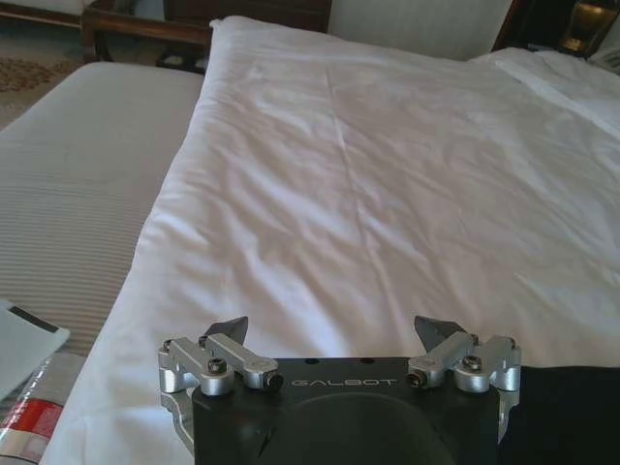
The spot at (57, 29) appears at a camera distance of 278.1 centimeters.
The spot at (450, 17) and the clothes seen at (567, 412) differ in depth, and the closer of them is the clothes seen at (567, 412).
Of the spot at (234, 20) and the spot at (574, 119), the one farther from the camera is the spot at (234, 20).
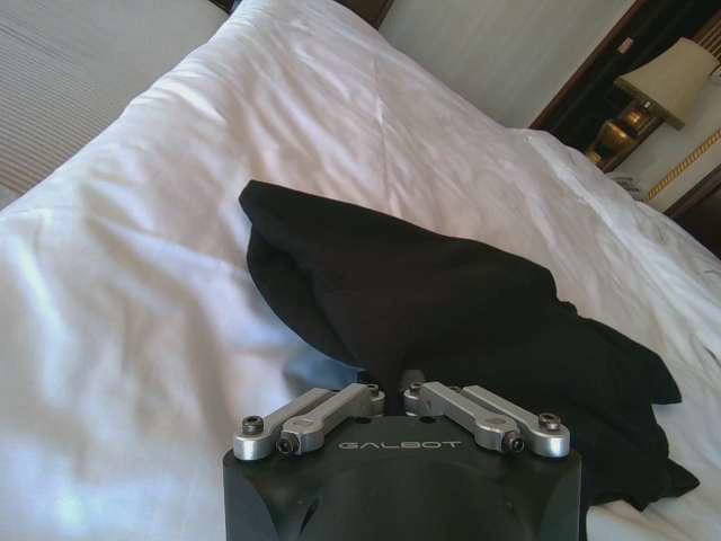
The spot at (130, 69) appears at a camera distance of 81.0 centimeters.
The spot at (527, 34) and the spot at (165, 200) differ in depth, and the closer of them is the spot at (165, 200).
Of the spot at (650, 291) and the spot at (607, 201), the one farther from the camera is the spot at (607, 201).
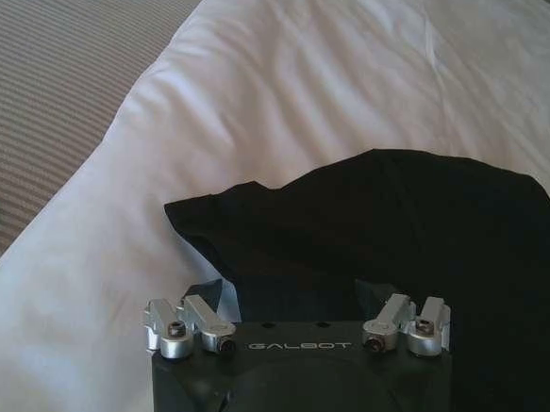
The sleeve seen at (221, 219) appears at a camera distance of 23.7 centimeters.
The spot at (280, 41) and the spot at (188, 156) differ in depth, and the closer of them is the spot at (188, 156).
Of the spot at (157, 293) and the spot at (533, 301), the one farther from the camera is the spot at (533, 301).
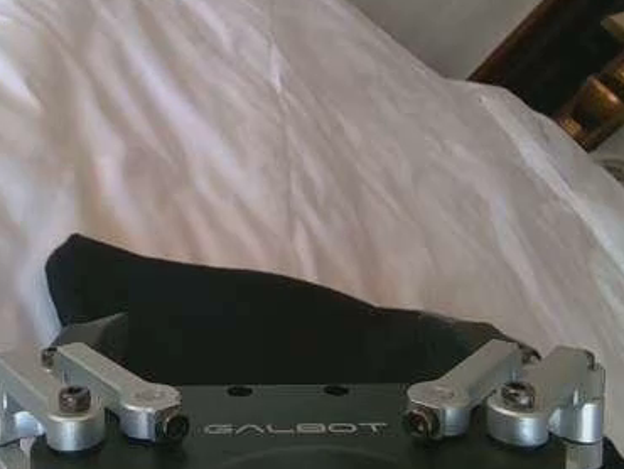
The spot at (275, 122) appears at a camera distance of 63.3 centimeters.
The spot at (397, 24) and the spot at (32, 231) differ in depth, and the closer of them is the spot at (32, 231).
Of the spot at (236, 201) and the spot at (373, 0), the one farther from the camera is the spot at (373, 0).
